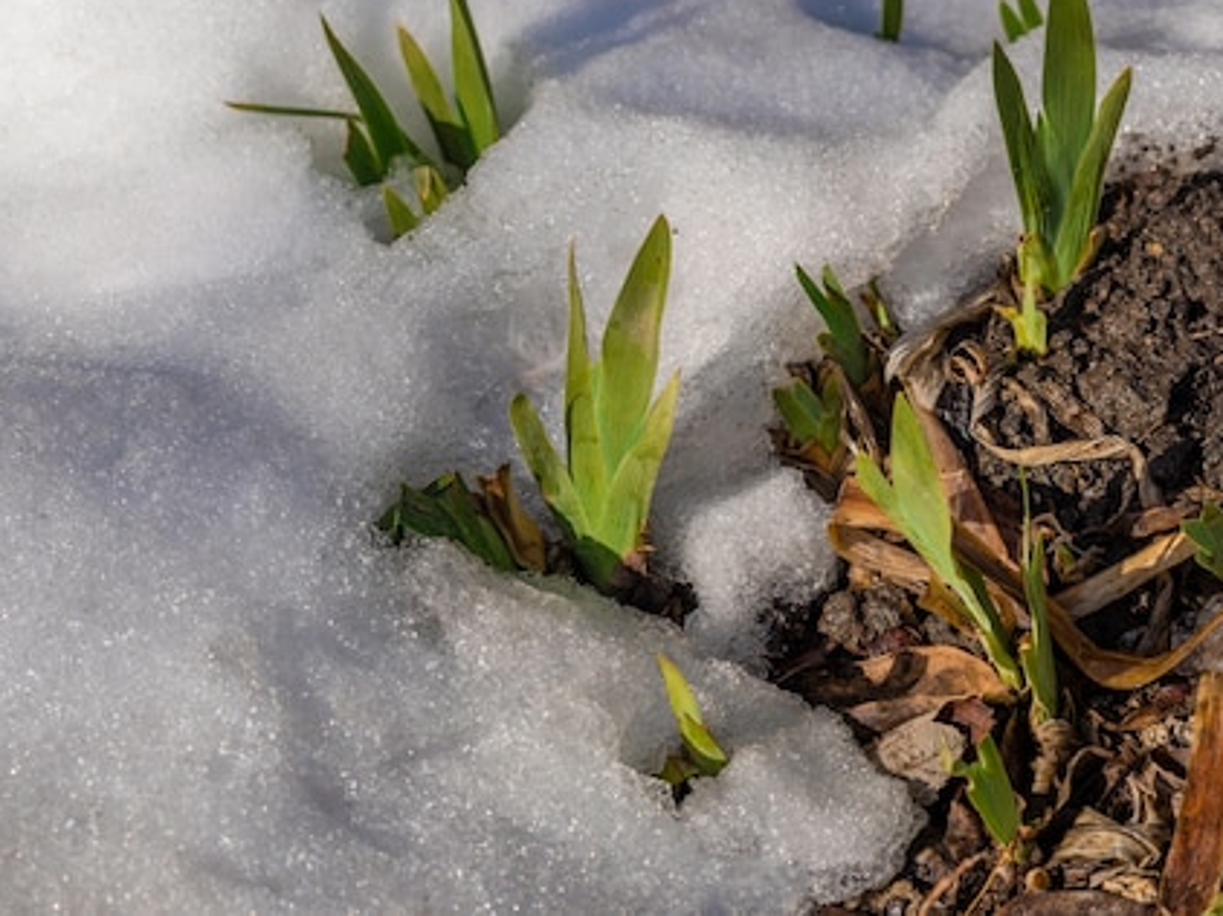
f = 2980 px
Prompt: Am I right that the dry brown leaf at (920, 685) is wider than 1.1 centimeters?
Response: yes

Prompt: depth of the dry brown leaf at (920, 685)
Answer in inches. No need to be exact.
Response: About 37 inches from the camera.

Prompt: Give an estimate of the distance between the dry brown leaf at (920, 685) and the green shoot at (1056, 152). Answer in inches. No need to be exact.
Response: Looks like 7 inches.

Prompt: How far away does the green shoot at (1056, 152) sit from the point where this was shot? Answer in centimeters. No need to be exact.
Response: 96 centimeters.

